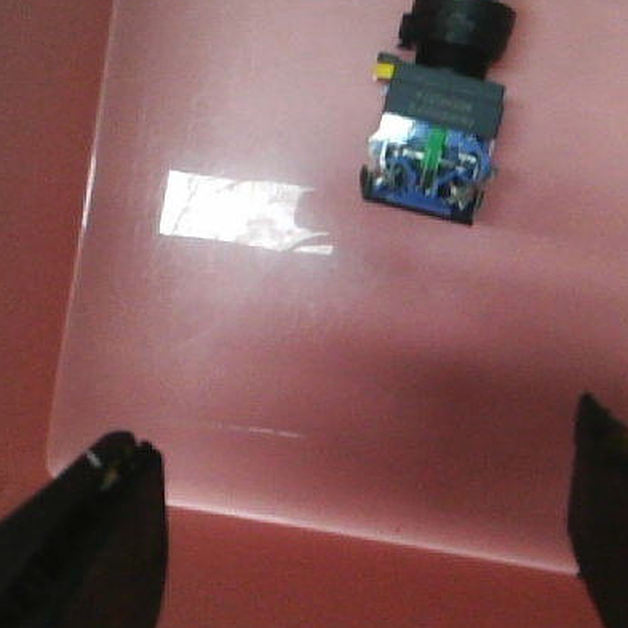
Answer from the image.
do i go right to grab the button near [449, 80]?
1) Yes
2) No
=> 1
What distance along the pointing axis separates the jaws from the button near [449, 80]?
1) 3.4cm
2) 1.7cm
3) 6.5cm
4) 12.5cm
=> 4
